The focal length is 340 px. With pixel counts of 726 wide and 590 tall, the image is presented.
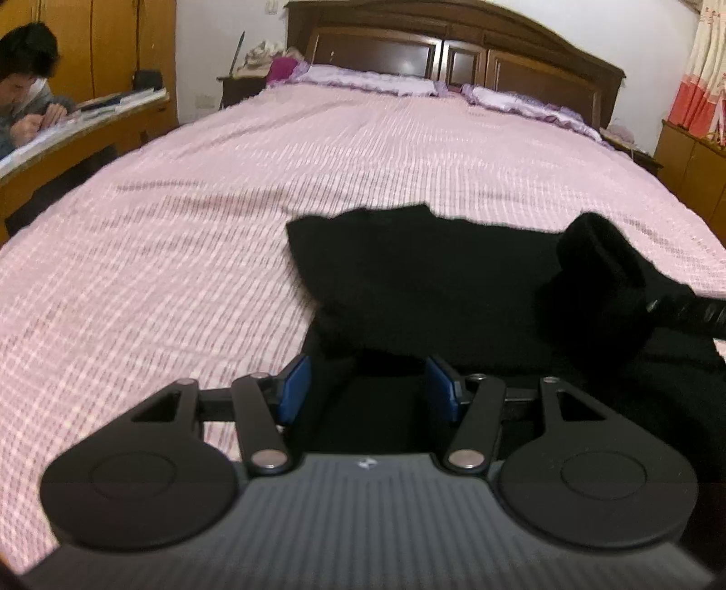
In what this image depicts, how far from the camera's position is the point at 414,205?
15.32 inches

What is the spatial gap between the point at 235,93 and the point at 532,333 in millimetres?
2060

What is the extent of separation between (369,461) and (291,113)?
881 mm

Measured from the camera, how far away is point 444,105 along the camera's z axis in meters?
1.146

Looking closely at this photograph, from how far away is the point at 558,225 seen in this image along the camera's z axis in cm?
40.0

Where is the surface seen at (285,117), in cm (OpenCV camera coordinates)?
(-20.6, -41.2, 75.2)

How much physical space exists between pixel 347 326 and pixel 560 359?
0.142 metres

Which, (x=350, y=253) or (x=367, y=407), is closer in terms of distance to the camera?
(x=367, y=407)

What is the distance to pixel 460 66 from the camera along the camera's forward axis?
5.371 ft

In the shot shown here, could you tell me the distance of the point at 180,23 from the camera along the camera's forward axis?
1678 mm

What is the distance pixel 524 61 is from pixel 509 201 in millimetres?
1819

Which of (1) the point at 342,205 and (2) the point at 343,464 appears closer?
(2) the point at 343,464

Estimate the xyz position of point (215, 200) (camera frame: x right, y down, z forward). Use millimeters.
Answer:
(-175, -95, 353)

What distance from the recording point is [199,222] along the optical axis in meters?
0.335

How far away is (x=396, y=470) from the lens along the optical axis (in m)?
0.058

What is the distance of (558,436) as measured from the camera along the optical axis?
0.199 feet

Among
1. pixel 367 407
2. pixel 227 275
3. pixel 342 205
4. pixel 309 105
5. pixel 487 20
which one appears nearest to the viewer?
pixel 367 407

